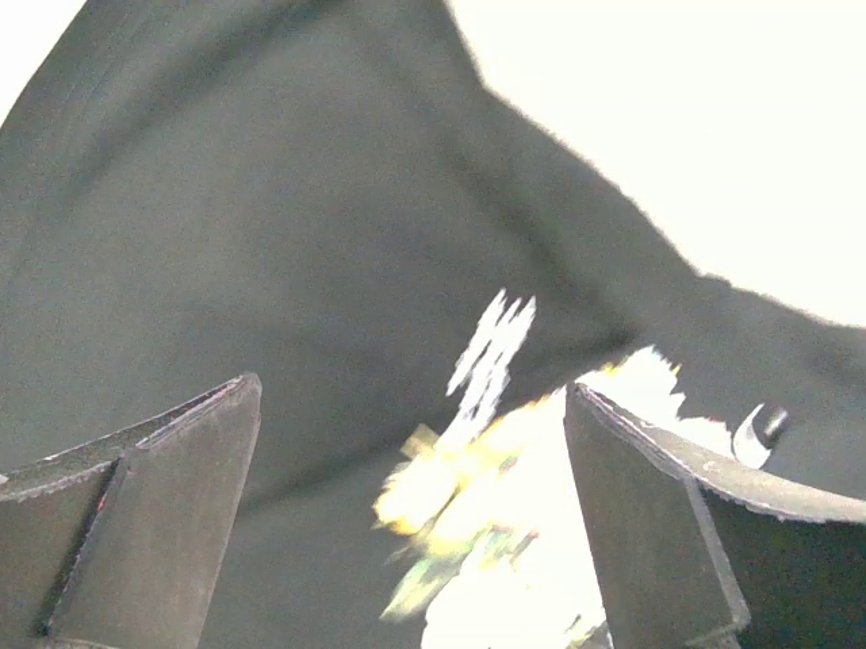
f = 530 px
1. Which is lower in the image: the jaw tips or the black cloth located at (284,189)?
The jaw tips
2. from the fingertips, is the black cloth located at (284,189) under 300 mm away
Yes
